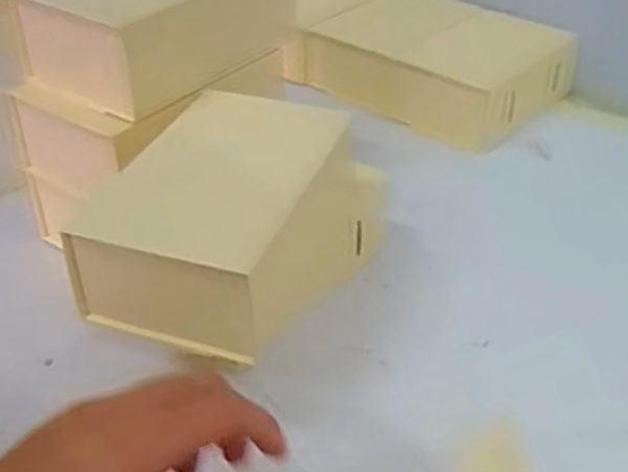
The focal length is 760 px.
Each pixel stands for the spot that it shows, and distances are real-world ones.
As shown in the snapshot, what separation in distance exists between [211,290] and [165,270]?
2.4 centimetres

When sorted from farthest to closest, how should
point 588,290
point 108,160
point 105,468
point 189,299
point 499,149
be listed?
1. point 499,149
2. point 588,290
3. point 108,160
4. point 189,299
5. point 105,468

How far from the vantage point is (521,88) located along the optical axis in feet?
2.214

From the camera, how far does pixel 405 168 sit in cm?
65.9

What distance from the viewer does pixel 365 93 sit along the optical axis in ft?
2.305

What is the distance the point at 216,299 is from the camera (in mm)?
363

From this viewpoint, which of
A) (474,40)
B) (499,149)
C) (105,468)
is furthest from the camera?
(474,40)

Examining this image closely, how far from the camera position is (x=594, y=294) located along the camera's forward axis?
0.515 meters

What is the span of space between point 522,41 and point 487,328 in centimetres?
32.1

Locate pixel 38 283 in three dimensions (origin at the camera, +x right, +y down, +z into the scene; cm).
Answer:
(-19.0, 3.3, 52.5)

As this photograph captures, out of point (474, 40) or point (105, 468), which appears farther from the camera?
point (474, 40)

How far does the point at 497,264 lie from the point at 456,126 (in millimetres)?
169

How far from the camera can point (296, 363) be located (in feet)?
1.511

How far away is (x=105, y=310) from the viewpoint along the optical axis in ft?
1.297

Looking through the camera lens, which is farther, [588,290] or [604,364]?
[588,290]

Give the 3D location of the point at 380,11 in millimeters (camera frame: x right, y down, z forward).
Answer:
(68, -232, 783)

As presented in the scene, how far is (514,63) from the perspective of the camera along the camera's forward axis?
0.671 m

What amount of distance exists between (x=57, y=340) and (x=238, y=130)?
0.571 ft

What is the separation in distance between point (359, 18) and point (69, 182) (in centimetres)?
39.1

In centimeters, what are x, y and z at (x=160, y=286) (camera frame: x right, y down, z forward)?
(-7.4, 2.4, 37.0)

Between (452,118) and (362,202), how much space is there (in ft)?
0.604

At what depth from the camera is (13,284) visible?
20.72 inches

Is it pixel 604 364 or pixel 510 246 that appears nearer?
pixel 604 364
